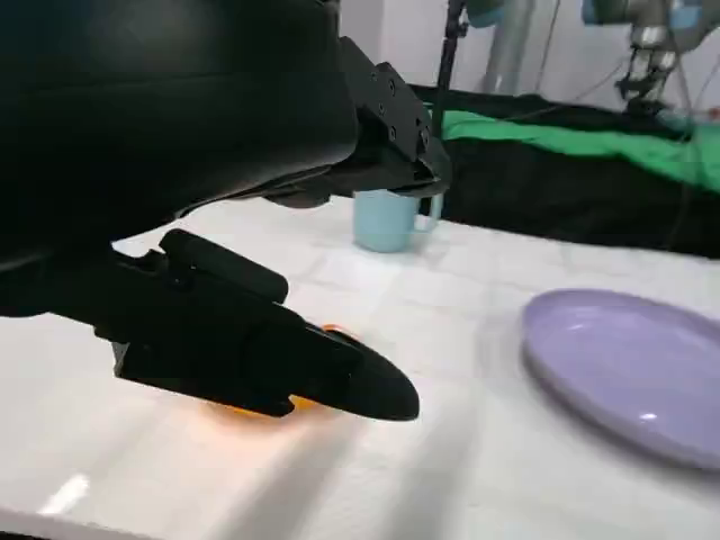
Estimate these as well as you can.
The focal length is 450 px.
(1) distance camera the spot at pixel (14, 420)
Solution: 10 in
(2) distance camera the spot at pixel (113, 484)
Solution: 8 in
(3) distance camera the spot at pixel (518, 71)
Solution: 64 in
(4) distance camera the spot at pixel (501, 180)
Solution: 33 in
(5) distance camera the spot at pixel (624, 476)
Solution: 10 in
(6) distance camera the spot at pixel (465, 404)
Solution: 11 in
